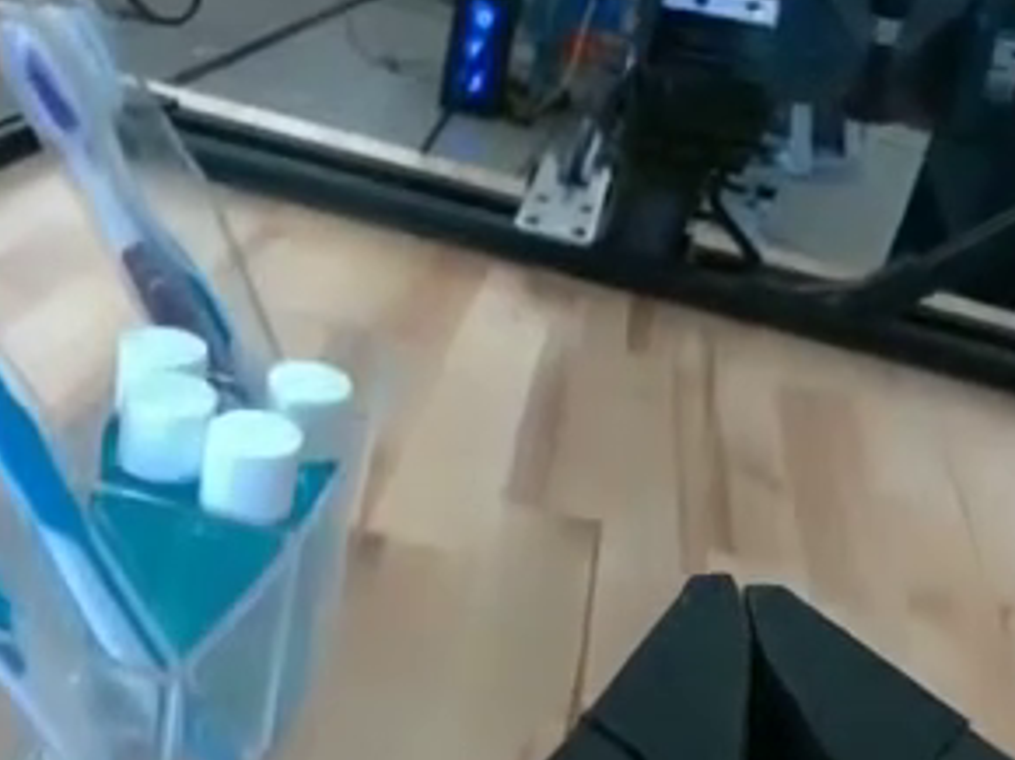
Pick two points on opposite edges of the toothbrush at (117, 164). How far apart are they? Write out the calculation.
Real span ≈ 11.5 cm
Edges: (19, 4), (253, 386)
Span in pixels = sqrt((253 - 19)^2 + (386 - 4)^2) = 448 px
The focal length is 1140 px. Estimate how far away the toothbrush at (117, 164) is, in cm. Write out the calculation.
Distance from the camera = focal length * real span / span in pixels = 1140 * 11.5 / 448 = 29.3 cm
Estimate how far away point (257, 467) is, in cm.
27.7
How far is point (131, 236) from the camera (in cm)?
31.9
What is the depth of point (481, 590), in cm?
41.7
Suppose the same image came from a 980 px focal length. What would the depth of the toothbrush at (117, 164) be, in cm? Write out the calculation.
Distance from the camera = focal length * real span / span in pixels = 980 * 11.5 / 448 = 25.2 cm
